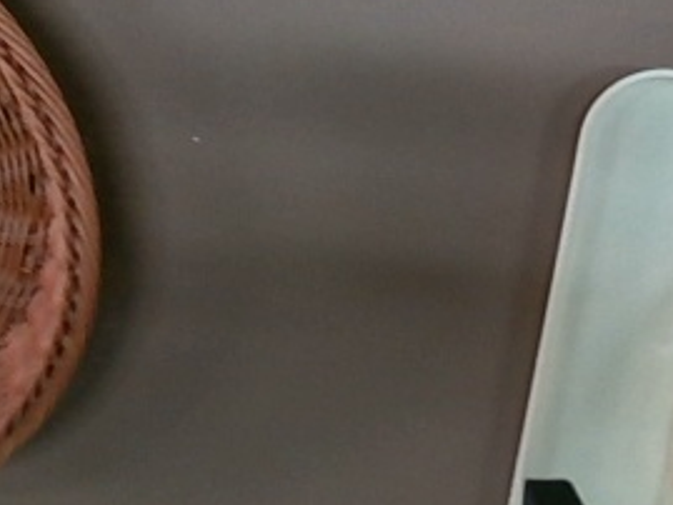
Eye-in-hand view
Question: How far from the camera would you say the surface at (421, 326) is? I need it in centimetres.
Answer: Roughly 47.3 cm

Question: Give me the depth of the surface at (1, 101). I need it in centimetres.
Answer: Roughly 44.3 cm

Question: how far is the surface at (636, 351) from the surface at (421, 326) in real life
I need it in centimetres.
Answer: Roughly 9.9 cm

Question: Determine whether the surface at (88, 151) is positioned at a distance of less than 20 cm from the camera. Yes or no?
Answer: No

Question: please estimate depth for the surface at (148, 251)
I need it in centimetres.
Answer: Roughly 47.5 cm

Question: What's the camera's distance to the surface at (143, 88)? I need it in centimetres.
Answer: Roughly 44.8 cm

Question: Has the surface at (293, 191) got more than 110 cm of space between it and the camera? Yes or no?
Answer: No

